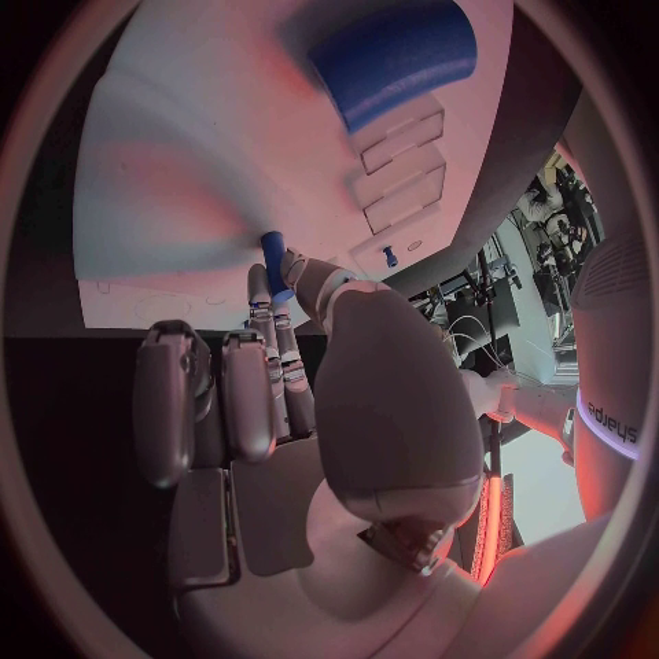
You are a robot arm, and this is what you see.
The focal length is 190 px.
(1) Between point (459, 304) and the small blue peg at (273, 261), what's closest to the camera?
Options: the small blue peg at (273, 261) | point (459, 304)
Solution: the small blue peg at (273, 261)
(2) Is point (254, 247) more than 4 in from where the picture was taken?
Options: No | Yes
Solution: Yes
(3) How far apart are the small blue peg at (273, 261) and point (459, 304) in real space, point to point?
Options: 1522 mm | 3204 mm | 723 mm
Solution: 1522 mm
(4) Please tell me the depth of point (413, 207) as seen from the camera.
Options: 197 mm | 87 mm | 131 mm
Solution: 131 mm
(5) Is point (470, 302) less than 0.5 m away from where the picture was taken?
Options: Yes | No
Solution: No
